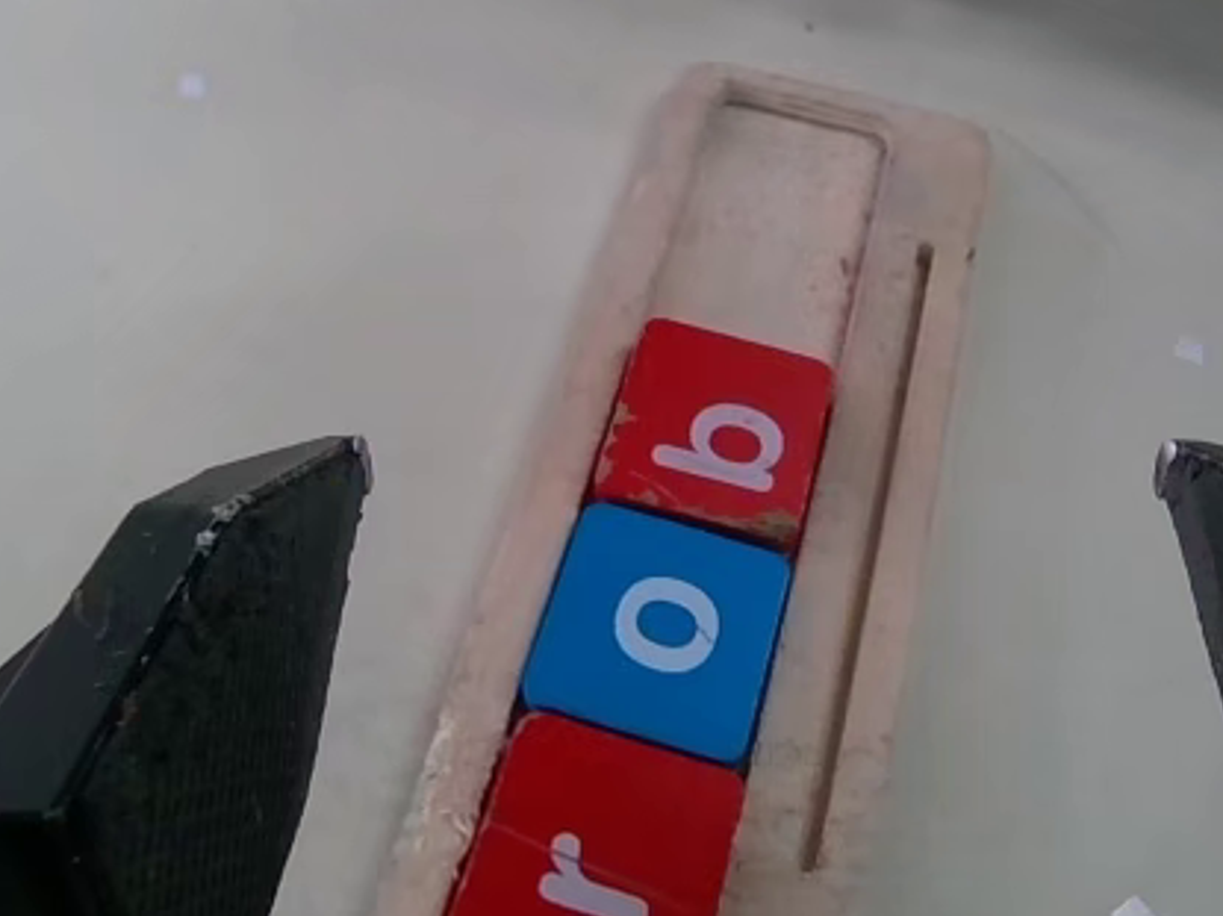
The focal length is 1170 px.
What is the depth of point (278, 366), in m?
0.186
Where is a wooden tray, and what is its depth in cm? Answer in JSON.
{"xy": [800, 216], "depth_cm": 20.6}
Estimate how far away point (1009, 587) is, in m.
0.173
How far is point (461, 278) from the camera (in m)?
0.197
